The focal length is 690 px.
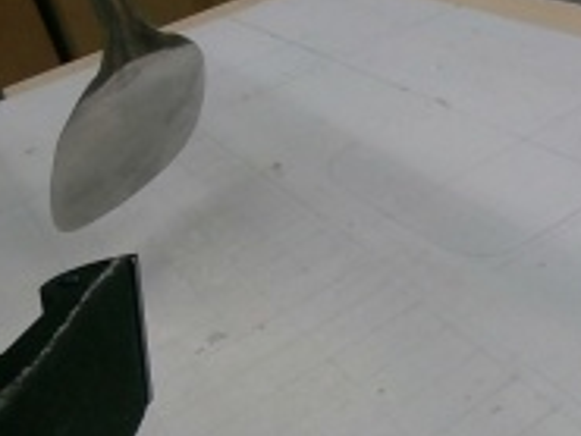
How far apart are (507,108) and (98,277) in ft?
1.23

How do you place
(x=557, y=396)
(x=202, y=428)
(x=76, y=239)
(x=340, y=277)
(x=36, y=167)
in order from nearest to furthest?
1. (x=557, y=396)
2. (x=202, y=428)
3. (x=340, y=277)
4. (x=76, y=239)
5. (x=36, y=167)

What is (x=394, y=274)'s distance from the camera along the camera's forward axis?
0.32 metres

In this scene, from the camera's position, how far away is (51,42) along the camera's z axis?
1771 mm

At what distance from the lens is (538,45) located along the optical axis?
487mm

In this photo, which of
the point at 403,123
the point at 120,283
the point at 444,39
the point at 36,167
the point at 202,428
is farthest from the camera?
the point at 444,39

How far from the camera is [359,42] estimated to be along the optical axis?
0.56m

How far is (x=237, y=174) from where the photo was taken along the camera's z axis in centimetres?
42.5

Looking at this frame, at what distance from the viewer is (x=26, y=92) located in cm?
62.3

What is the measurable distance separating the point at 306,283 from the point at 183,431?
0.09 metres

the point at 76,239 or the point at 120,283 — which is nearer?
the point at 120,283

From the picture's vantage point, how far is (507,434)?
0.23 meters

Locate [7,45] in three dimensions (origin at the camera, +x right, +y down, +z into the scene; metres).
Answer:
(-0.679, -0.415, 1.721)

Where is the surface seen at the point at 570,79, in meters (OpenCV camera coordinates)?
(0.181, -0.089, 0.436)

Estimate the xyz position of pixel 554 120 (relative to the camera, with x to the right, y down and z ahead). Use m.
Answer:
(0.155, -0.057, 0.396)

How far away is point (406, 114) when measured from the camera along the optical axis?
1.451ft

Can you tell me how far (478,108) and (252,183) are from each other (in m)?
0.15

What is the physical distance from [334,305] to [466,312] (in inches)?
2.32

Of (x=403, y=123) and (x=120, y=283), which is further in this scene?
(x=403, y=123)

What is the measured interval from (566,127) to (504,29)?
6.40 inches

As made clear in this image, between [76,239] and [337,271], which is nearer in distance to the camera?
[337,271]

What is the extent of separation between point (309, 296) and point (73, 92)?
370mm

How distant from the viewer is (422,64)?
19.73 inches
